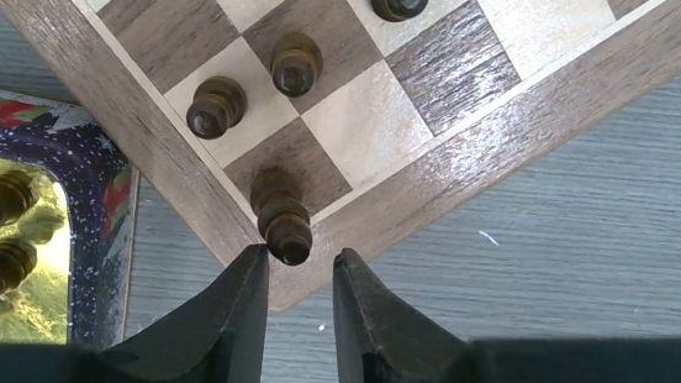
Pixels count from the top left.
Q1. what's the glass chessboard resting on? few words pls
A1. Board looks wooden, not glass; it's on a grey wood-grain surface.

Q2. How far in front of the end effector tip, along its axis, is the chessboard near (581,83)? A rough figure will do. Answer in a sentence.
A2. Depth-wise, along the approach, the chessboard near (581,83) lies in front of the fingers by 5 centimetres.

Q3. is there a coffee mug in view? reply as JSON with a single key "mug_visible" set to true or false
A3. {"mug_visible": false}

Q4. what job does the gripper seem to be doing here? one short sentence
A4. It seems to be picking up or placing dark game pieces at the corner of a checkered board.

Q5. What lateral correction lines the TCP up with the chessboard near (581,83)? A rough figure will do. Answer in a sentence.
A5. In the left-right direction, the chessboard near (581,83) is displaced from the claw by 9 centimetres to the right.

